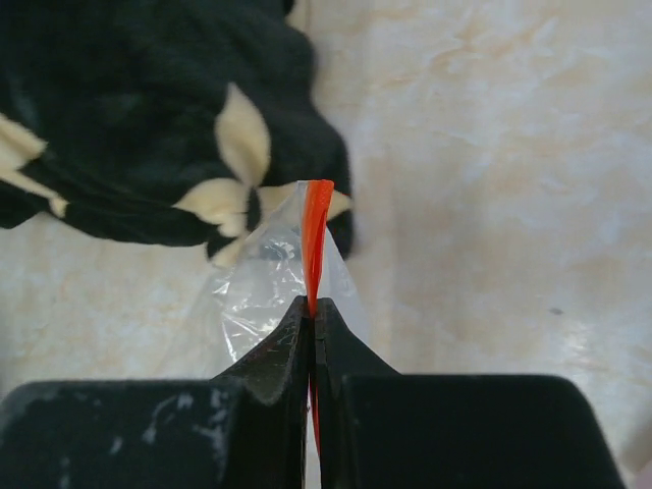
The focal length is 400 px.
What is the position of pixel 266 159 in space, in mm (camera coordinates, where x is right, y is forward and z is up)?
(-39, 259, 57)

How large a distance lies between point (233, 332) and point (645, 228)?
28.2 cm

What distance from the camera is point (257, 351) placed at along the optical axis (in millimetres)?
92

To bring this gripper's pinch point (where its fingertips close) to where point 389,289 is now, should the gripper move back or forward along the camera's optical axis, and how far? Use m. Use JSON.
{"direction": "forward", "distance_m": 0.125}

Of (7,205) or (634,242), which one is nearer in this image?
(634,242)

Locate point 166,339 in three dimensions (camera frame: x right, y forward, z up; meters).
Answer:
(-0.139, 0.346, -0.080)

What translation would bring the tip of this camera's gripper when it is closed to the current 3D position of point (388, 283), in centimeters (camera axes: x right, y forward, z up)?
(4.7, 12.6, -0.4)

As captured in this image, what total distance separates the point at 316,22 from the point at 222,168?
6.29 inches

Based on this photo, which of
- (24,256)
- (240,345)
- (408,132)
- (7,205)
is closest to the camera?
(408,132)

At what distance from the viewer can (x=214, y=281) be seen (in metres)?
0.33

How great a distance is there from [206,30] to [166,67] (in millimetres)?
35

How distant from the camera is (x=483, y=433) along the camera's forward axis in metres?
0.03

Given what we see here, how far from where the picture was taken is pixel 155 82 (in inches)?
8.64

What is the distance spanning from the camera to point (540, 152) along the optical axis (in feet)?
0.81

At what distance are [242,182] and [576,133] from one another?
0.21 metres

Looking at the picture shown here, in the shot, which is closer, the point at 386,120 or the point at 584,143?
the point at 584,143

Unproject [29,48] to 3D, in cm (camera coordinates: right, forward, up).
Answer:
(-15.6, 20.8, 10.5)

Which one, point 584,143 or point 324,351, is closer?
point 324,351

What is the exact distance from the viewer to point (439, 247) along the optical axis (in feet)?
0.86

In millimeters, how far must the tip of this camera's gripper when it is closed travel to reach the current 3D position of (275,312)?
159

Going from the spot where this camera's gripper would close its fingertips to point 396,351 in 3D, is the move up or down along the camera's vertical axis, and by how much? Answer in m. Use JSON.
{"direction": "down", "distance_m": 0.050}

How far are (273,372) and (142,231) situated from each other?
0.25 meters

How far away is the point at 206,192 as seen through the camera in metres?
0.24

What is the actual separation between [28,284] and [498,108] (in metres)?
0.49

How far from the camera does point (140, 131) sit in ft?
0.75

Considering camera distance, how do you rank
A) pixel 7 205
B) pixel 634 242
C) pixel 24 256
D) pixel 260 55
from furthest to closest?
pixel 24 256 > pixel 7 205 > pixel 260 55 > pixel 634 242

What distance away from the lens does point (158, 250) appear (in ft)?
1.18
